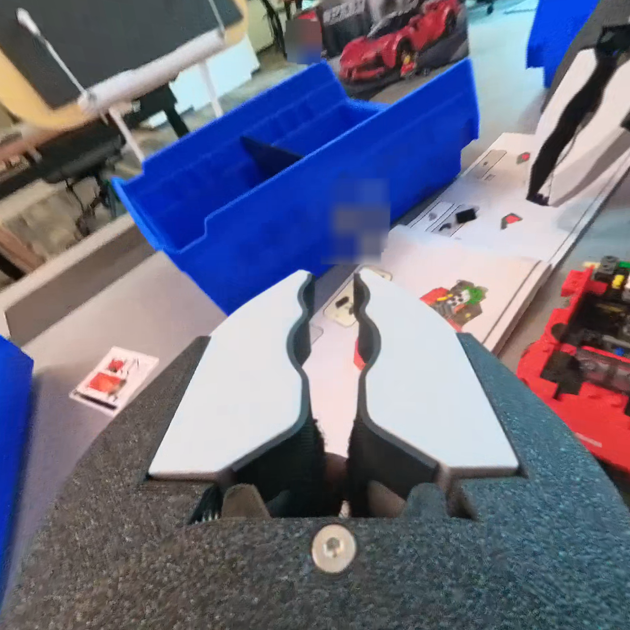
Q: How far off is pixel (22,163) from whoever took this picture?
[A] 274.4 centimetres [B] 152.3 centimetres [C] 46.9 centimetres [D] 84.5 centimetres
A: B
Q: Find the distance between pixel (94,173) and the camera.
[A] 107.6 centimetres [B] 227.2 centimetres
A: B
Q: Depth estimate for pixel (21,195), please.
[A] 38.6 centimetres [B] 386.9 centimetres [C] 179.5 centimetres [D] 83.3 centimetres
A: B
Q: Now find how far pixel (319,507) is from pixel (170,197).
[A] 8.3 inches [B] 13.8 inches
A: B
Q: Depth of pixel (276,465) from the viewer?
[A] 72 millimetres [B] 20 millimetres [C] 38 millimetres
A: A
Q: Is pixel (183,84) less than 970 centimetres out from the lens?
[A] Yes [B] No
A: A
